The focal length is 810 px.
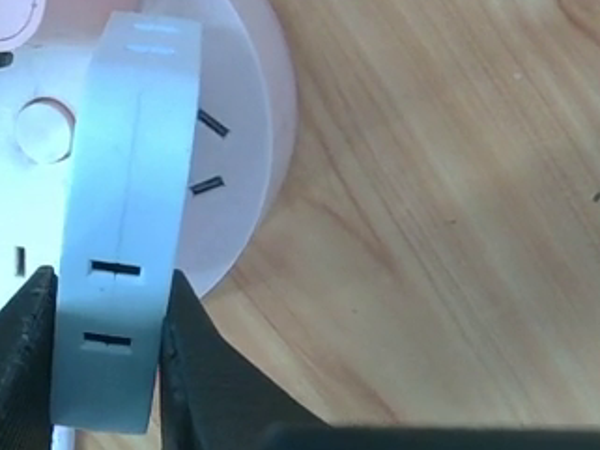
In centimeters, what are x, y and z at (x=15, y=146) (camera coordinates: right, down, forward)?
(-6.3, -1.8, 17.2)

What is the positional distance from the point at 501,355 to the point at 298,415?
0.133 metres

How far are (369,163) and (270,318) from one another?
0.160 feet

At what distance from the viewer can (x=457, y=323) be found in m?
0.204

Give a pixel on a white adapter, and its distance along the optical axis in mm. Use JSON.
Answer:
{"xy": [126, 204], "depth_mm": 108}

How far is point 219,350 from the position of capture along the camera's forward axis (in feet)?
0.335

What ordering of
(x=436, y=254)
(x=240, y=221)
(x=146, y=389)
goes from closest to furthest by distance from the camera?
(x=146, y=389) < (x=240, y=221) < (x=436, y=254)

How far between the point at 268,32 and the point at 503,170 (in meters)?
0.061

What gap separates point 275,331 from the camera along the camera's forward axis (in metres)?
0.212

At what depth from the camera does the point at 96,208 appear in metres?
0.107

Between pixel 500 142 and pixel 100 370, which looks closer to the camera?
pixel 100 370

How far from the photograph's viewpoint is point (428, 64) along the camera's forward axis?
182 mm

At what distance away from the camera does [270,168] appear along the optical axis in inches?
6.71

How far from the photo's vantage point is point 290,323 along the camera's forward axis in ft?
0.692

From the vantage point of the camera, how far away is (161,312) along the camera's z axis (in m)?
0.114

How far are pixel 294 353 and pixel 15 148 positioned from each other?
0.090 metres

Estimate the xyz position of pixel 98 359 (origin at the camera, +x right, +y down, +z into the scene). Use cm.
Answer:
(-2.4, 1.6, 9.5)
